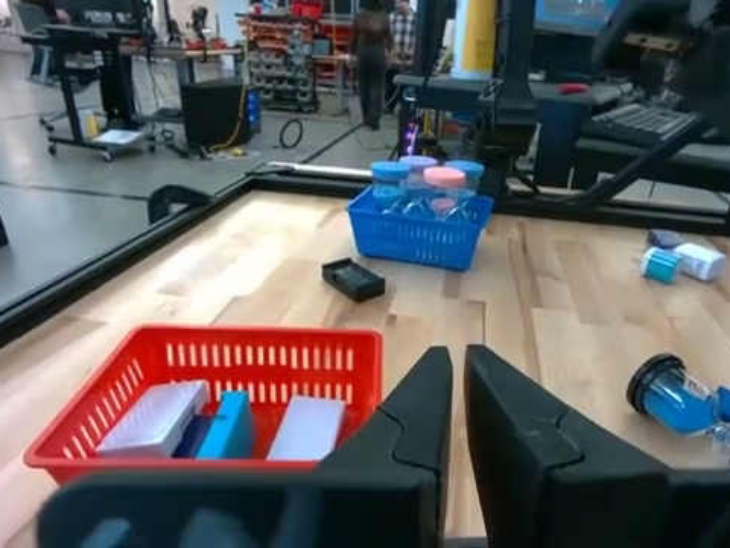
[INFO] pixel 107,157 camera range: 410 cm
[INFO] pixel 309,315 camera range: 44 cm
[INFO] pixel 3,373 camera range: 37 cm
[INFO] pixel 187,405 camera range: 29 cm
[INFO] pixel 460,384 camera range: 36 cm
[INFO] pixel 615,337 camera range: 41 cm
